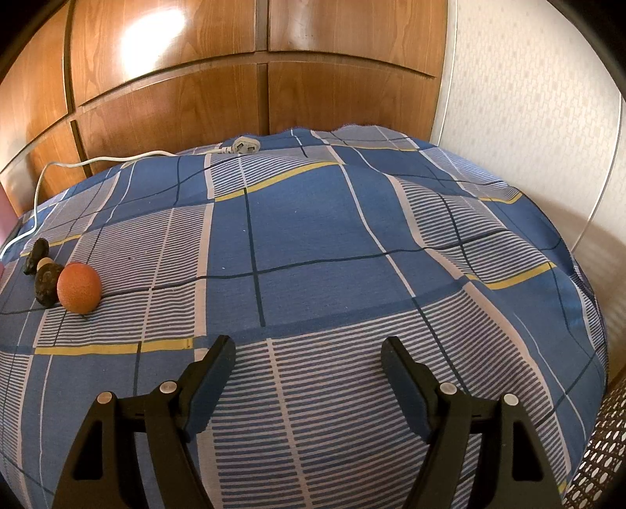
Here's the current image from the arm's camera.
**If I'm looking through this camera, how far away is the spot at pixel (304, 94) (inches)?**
13.6 in.

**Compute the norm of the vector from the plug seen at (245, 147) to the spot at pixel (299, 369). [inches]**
11.2 in.

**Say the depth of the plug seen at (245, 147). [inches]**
11.0 in.

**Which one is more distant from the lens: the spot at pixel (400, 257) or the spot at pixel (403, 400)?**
The spot at pixel (400, 257).

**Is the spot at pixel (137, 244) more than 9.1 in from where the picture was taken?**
No.

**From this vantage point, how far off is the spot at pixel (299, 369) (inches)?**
4.3 in.

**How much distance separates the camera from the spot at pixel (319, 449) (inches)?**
3.2 in.

